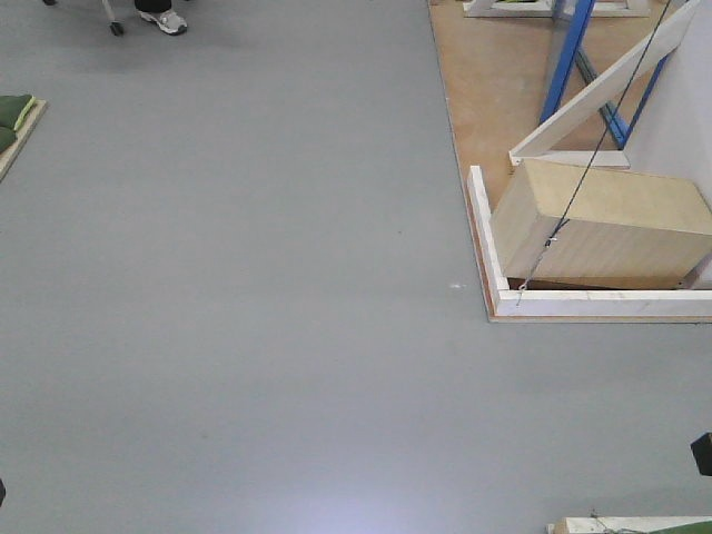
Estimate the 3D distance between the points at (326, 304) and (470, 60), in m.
1.401
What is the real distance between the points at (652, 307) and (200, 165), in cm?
154.5
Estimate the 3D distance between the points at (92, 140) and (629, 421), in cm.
200.5
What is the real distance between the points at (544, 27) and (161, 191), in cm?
194.2
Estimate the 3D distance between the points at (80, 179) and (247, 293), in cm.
82.2
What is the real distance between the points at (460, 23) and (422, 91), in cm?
60.6
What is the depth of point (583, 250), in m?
1.451
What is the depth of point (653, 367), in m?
1.414
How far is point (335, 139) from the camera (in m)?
2.046
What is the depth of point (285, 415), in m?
1.352
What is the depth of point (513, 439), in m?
1.306
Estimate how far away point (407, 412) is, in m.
1.359
